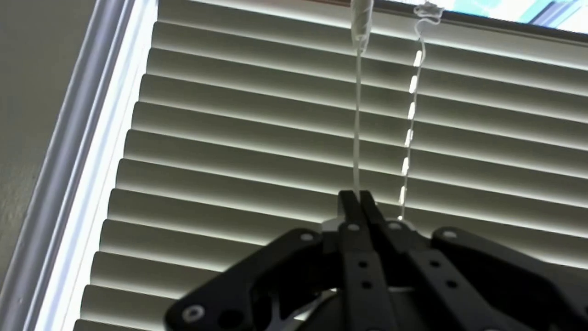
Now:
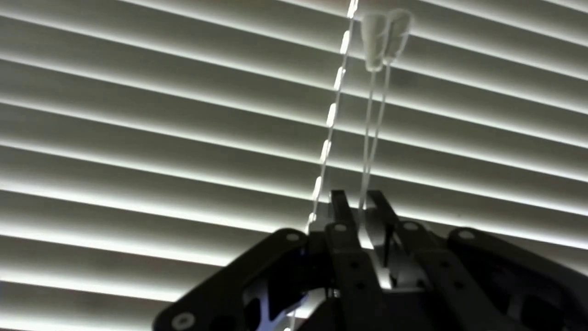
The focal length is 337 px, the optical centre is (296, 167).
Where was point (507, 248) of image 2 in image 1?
on the gripper
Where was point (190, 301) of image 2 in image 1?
on the gripper
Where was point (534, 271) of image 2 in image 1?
on the gripper
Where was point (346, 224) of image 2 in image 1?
on the gripper
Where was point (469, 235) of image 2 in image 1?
on the gripper
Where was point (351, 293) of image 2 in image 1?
on the gripper
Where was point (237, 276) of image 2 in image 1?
on the gripper
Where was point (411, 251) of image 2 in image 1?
on the gripper
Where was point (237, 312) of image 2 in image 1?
on the gripper
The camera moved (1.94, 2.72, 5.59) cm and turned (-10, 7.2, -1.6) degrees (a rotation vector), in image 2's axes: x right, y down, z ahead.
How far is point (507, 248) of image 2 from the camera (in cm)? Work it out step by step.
Match in image 1: it moves with the camera, so can't triangulate
Depth by eye ≈ 11.3 cm
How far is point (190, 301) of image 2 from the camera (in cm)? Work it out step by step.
Match in image 1: it moves with the camera, so can't triangulate
Depth by eye ≈ 8.9 cm
